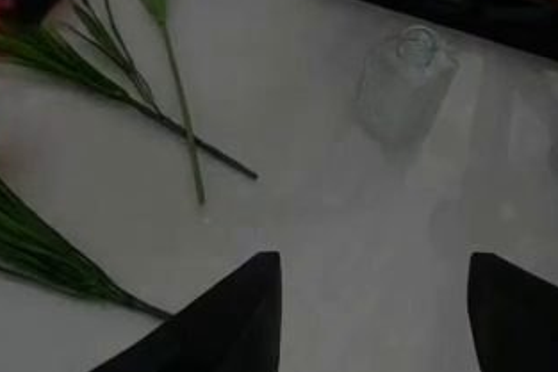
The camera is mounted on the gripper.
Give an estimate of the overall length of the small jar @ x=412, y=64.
approximately 9.8 cm
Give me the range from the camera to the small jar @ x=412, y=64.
approximately 42.7 cm
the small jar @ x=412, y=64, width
approximately 6.5 cm
